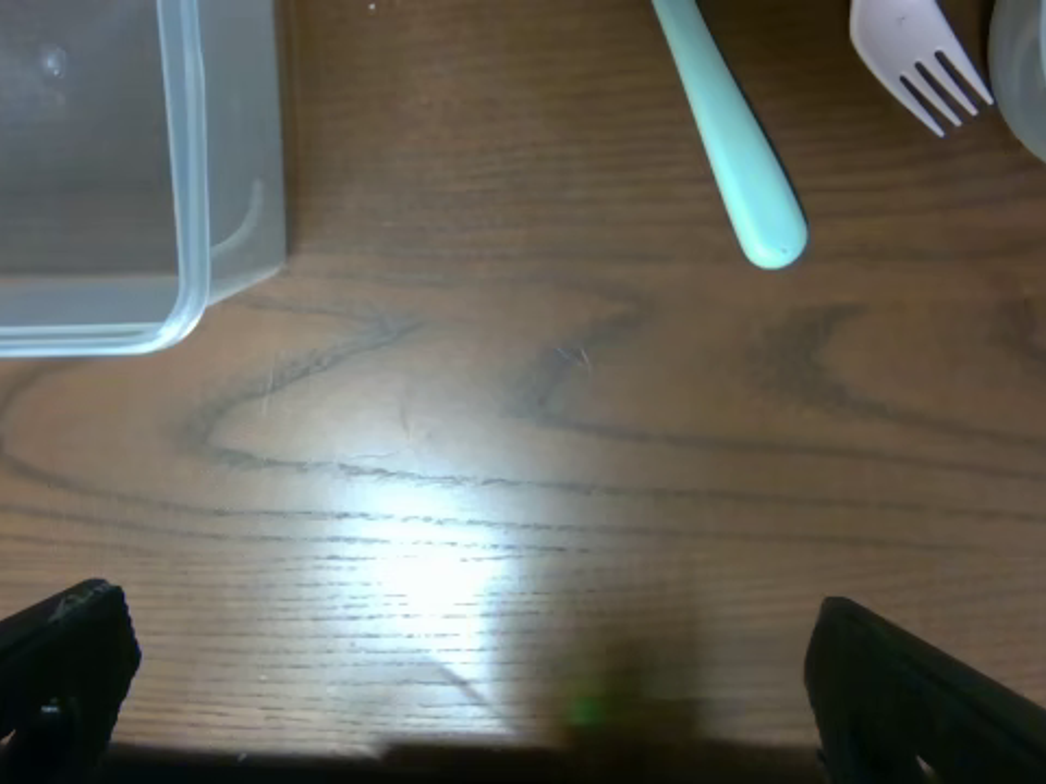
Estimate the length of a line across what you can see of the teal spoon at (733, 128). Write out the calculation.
Physical span ≈ 1.8 cm
Opposite edges: (703, 140), (754, 120)
Span in pixels = √((754 − 703)² + (140 − 120)²) = 55 px
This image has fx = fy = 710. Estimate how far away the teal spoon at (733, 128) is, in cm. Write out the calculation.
Depth = focal length × physical span / span in pixels = 710 × 1.8 / 55 = 23.2 cm
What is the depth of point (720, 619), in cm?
28.4
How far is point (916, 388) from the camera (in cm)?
25.4
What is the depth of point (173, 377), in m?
0.28
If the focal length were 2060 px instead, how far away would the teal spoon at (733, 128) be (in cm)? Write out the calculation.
Depth = focal length × physical span / span in pixels = 2060 × 1.8 / 55 = 67.4 cm
